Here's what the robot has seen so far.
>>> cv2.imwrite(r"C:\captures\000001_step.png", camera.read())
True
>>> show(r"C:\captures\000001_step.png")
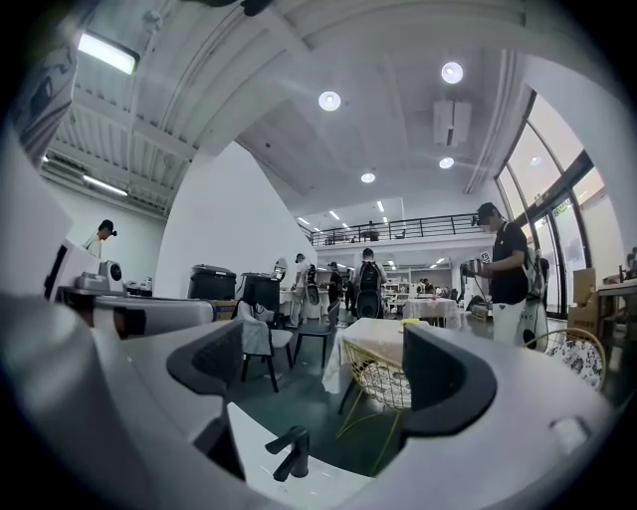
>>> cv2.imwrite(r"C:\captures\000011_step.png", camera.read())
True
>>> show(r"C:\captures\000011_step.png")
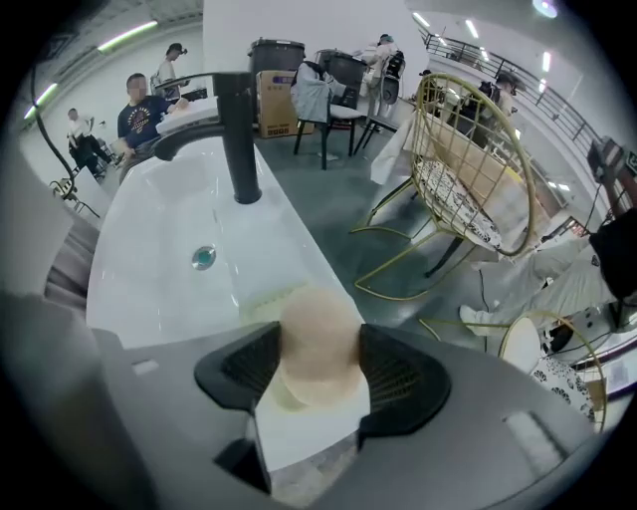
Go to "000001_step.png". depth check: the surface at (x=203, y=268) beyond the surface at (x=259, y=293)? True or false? false
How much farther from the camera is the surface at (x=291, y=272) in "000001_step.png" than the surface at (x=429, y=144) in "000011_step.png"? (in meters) 3.37 meters
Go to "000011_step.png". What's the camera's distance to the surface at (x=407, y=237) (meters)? approx. 0.97 meters
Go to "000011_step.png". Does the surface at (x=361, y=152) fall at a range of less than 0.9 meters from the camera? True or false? false
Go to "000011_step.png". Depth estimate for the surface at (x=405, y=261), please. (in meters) approx. 0.88 meters
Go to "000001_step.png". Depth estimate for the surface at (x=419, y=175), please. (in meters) approx. 4.74 meters
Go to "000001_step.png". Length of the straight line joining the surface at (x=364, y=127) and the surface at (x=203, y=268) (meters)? approx. 5.25 meters
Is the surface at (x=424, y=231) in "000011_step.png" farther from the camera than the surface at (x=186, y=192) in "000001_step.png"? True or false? false
